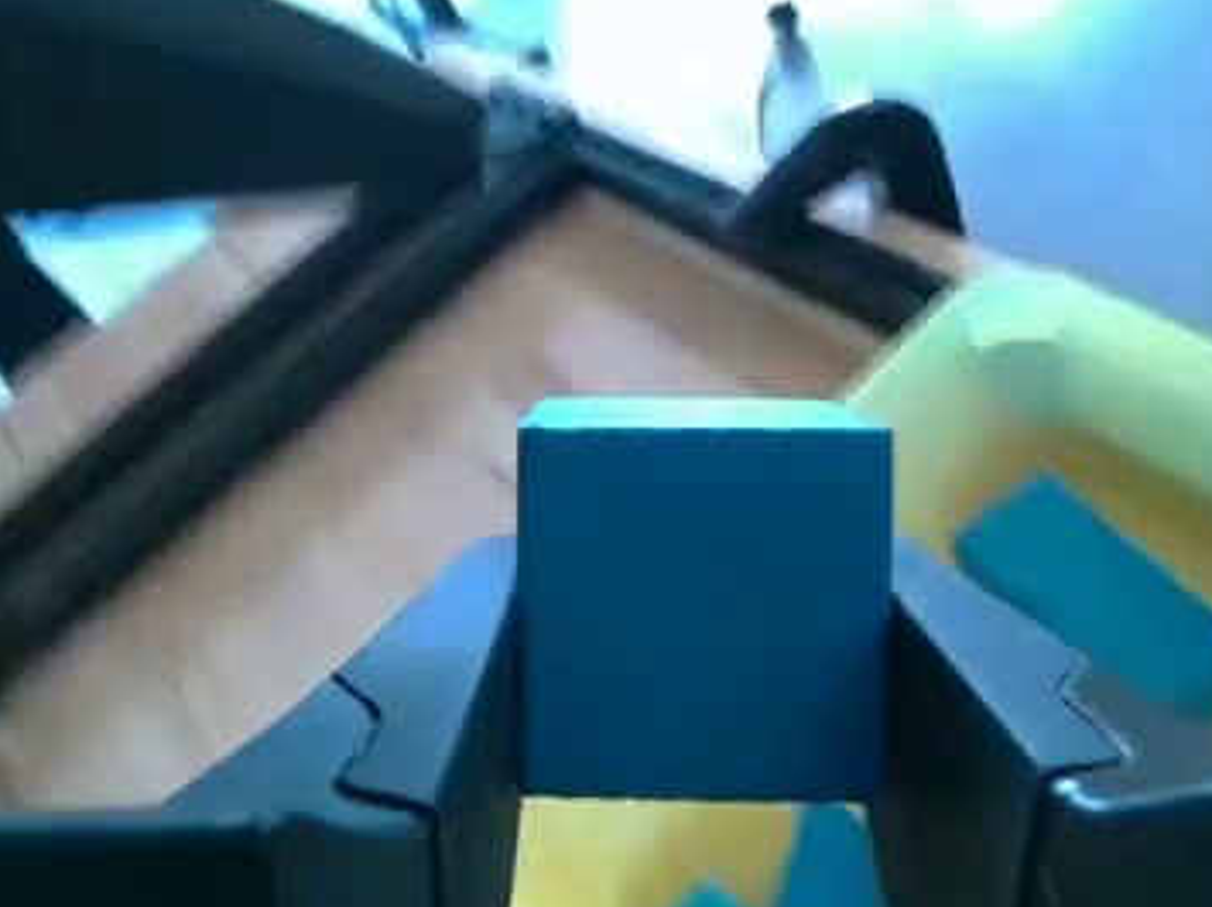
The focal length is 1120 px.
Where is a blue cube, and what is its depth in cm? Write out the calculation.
Pixel: (707, 504)
Edges: (520, 597), (890, 602)
Size in pixels = sqrt((890 - 520)^2 + (602 - 597)^2) = 370 px
True size: about 2.9 cm
Depth = focal length * true size / size in pixels = 1120 * 2.9 / 370 = 8.8 cm
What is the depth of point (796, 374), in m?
0.365
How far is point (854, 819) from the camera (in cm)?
25.1
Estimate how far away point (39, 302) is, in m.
0.745
